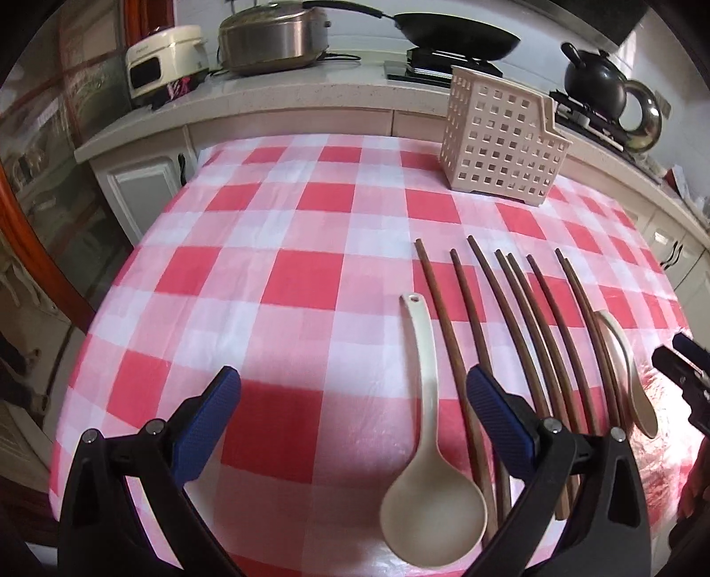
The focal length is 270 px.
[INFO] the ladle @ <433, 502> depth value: 10.9 cm.
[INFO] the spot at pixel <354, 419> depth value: 14.6 cm.
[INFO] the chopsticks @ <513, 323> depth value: 18.2 cm.
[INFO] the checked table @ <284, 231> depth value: 24.2 cm.
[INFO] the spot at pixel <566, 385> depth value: 14.8 cm.
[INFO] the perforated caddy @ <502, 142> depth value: 23.7 cm.
